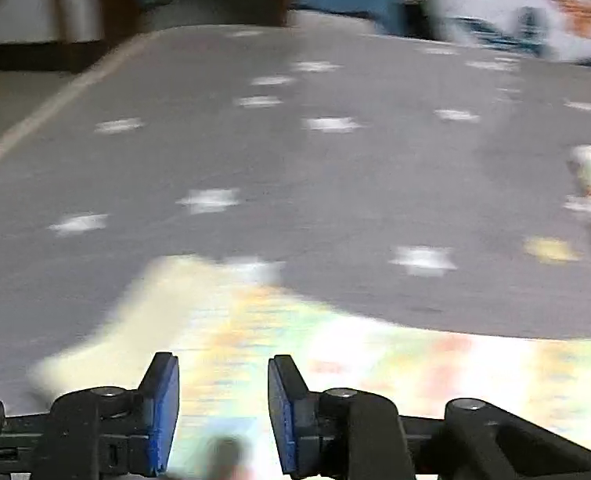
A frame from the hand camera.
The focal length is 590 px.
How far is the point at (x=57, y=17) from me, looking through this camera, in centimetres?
~221.7 cm
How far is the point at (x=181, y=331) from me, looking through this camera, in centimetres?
~24.7 cm
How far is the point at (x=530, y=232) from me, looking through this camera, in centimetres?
~32.1 cm
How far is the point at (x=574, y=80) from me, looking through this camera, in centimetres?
~51.8 cm
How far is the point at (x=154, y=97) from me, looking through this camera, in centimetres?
~46.8 cm
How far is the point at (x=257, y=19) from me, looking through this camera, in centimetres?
~283.0 cm
